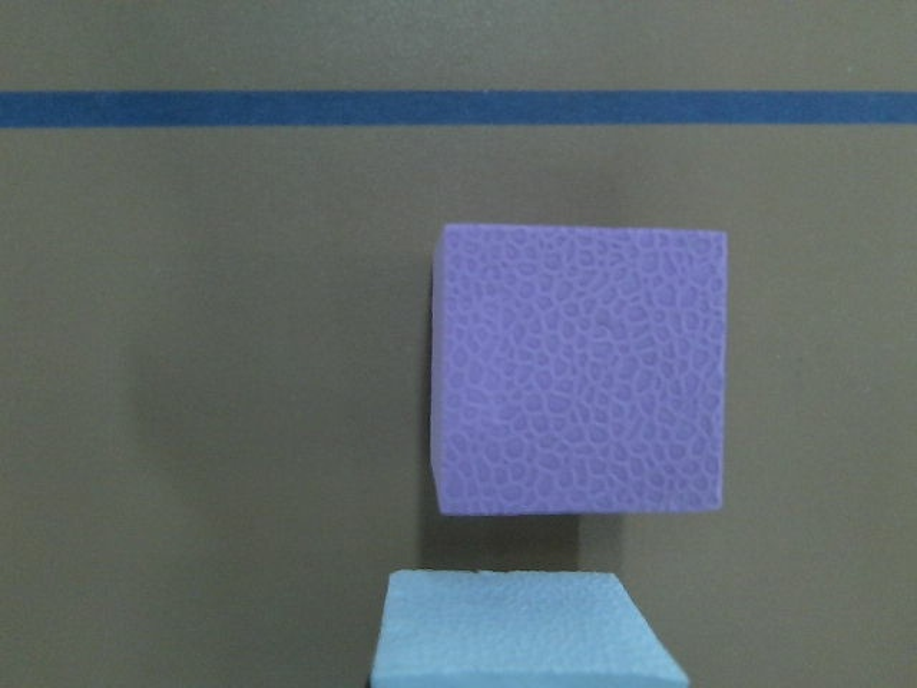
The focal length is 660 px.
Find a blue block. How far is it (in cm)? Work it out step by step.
Position in the image: (460, 629)
Edge pixels: (381, 629), (649, 629)
Size in the image = 649 - 381 = 268 px
True size ≈ 4.8 cm
Distance = focal length · true size / size in the image = 660 · 4.8 / 268 = 11.8 cm
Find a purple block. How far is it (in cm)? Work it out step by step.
Position in the image: (581, 336)
Edge pixels: (576, 512), (580, 228)
Size in the image = √((580 - 576)² + (512 - 228)²) = 284 px
True size ≈ 5.9 cm
Distance = focal length · true size / size in the image = 660 · 5.9 / 284 = 13.7 cm
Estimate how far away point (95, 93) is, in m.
0.185
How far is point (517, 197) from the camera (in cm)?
19.6
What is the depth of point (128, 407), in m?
0.189
